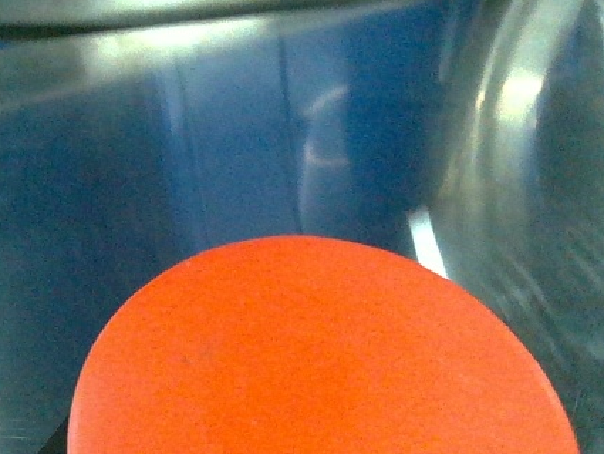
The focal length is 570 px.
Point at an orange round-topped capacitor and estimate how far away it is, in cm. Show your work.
Pixel: (299, 402)
Opposite edges: (74, 402), (557, 402)
Size in the image = 557 - 74 = 483 px
Actual size: about 5.4 cm
Depth = focal length * actual size / size in the image = 570 * 5.4 / 483 = 6.4 cm
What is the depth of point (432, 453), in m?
0.06
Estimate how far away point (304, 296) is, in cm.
6.6
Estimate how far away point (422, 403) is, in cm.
6.0
